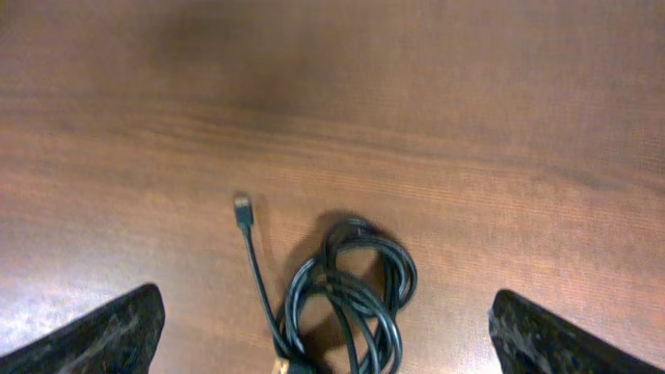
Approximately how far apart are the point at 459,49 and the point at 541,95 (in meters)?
0.083

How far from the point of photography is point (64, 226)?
35.1 centimetres

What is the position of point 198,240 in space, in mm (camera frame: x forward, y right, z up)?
(324, -126, -53)

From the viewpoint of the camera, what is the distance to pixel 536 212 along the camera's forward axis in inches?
11.00

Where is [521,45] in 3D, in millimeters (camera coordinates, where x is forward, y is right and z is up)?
(306, 175, 128)

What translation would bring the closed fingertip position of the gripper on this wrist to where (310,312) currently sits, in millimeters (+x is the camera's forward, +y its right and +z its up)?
(201, -17, -77)

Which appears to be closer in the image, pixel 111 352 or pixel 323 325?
pixel 111 352

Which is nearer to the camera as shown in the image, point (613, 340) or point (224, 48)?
point (613, 340)

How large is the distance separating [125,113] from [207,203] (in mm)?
143

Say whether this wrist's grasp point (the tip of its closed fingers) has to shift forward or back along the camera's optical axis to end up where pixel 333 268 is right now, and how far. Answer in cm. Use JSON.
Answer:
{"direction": "forward", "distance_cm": 17.6}

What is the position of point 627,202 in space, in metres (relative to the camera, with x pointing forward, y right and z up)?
(0.270, 0.240, -0.014)

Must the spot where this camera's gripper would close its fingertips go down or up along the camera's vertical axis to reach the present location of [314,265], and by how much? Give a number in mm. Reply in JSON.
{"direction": "down", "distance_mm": 33}

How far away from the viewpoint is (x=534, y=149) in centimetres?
28.8

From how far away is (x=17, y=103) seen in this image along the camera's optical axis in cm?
39.0

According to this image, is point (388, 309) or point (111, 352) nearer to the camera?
point (111, 352)

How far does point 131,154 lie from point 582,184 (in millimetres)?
426

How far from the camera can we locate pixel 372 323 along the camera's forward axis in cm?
28.2

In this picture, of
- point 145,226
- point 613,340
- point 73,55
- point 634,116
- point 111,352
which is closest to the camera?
point 111,352

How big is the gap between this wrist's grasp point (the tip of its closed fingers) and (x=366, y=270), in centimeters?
20.5

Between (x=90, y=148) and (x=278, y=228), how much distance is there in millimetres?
232

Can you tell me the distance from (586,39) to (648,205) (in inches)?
5.93

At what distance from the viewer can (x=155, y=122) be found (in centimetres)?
35.5

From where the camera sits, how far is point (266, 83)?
34.1 centimetres

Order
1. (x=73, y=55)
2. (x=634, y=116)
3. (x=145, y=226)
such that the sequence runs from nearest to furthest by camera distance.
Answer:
(x=634, y=116)
(x=145, y=226)
(x=73, y=55)

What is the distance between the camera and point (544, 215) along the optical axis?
27.8 cm

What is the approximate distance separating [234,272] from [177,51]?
0.809 feet

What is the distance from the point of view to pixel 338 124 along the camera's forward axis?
0.321m
